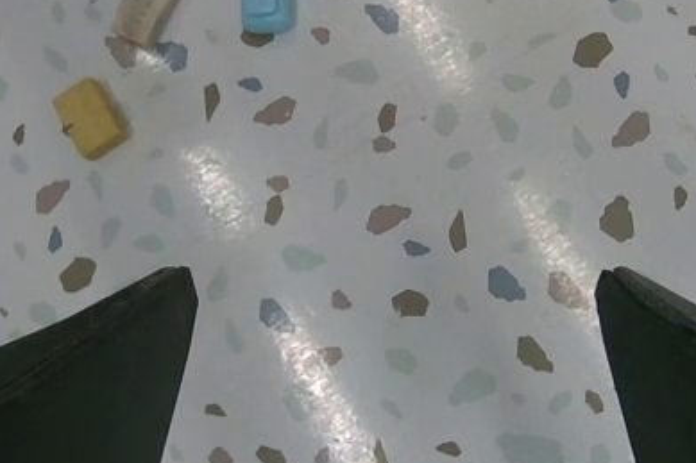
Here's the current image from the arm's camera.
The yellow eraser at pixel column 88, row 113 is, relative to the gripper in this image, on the left.
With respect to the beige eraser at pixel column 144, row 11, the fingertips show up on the right side of the frame.
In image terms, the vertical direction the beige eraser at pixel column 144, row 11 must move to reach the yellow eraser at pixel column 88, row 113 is down.
